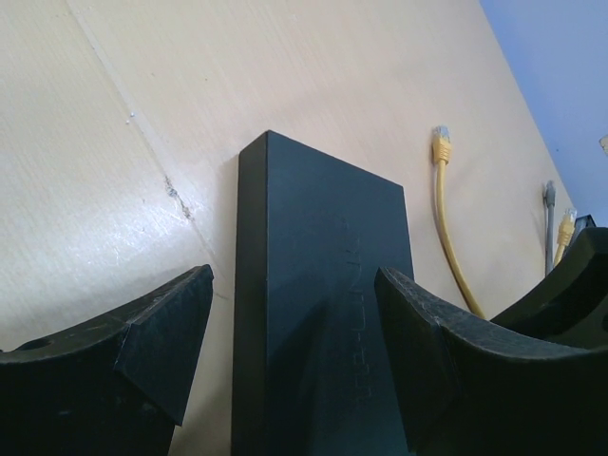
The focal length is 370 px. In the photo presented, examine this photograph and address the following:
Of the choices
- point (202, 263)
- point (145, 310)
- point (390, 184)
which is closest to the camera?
point (145, 310)

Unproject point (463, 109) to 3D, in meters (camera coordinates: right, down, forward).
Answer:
(0.166, -0.131, 0.392)

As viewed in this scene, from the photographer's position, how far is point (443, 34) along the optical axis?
41.4 centimetres

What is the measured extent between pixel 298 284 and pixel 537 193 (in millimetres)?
458

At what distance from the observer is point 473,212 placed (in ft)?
1.12

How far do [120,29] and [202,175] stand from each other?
7.1cm

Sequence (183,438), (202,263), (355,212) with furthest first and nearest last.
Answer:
(355,212), (202,263), (183,438)

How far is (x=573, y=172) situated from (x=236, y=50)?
61.5 cm

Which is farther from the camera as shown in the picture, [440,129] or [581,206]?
[581,206]

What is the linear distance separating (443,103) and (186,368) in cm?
34.4

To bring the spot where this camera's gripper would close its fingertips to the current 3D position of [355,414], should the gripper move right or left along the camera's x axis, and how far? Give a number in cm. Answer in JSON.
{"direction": "right", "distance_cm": 2.6}

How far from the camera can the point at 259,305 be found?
0.468 feet

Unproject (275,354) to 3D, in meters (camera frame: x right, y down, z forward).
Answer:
(-0.011, 0.044, 0.135)

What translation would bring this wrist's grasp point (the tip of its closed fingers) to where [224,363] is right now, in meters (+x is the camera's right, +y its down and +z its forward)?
(-0.028, 0.037, 0.002)

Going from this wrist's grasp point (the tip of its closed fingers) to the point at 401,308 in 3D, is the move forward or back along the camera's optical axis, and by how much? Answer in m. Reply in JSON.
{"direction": "back", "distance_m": 0.034}

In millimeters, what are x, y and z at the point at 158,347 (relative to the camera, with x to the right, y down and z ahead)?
(-40, 31, 100)

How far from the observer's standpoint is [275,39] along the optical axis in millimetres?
226

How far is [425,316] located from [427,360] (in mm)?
11

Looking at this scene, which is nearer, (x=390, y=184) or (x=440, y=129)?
(x=390, y=184)

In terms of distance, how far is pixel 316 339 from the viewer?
0.490 feet

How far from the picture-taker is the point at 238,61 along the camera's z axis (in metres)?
0.20

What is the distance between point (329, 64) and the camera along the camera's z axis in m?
0.26

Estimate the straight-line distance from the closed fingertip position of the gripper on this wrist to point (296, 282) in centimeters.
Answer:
0.5

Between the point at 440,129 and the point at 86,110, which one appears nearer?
the point at 86,110

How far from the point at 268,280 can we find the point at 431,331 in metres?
0.07

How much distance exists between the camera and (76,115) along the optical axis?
0.14 m

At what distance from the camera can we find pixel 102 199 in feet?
0.45
